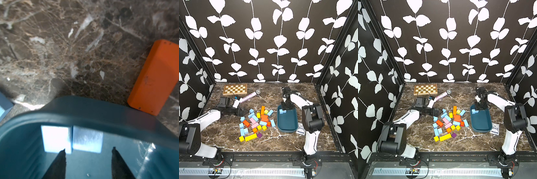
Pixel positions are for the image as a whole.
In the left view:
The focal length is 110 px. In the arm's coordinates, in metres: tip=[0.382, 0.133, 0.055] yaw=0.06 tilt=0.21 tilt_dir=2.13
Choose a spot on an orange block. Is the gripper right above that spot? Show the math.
Orange block: at (159, 76)
Where the gripper would land: (88, 145)
Offset right in the picture ~ 0.062 m
Offset up in the picture ~ 0.061 m
Picture right, in the arm's axes = (cos(yaw), sin(yaw)) = (cos(0.06), sin(0.06)) = (0.998, 0.060)
Picture up, in the arm's axes = (-sin(yaw), cos(yaw)) = (-0.060, 0.998)
Move = offset right * picture right + offset up * picture up = 0.062 * (0.998, 0.060) + 0.061 * (-0.060, 0.998) = (0.058, 0.065) m
New position = tip + move = (0.382, 0.133) + (0.058, 0.065) = (0.440, 0.198) m
Length of the move = sqrt(0.058**2 + 0.065**2) = 0.087 m
Lined up (within 0.02 m)? 0.087 >= 0.02, so no
